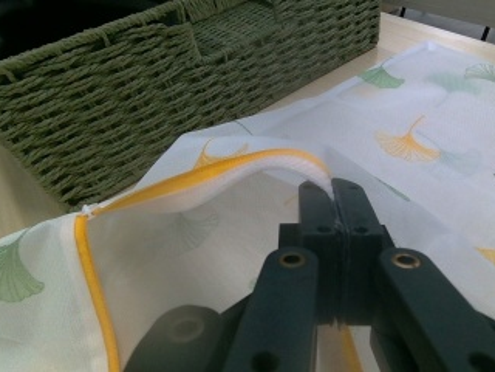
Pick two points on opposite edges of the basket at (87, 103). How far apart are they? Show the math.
True size ≈ 36.3 cm
Edge pixels: (5, 146), (378, 16)
Size in pixels = √((378 - 5)² + (146 - 16)²) = 395 px
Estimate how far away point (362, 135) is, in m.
0.30
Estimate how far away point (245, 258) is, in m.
0.23
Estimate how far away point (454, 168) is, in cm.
26.2
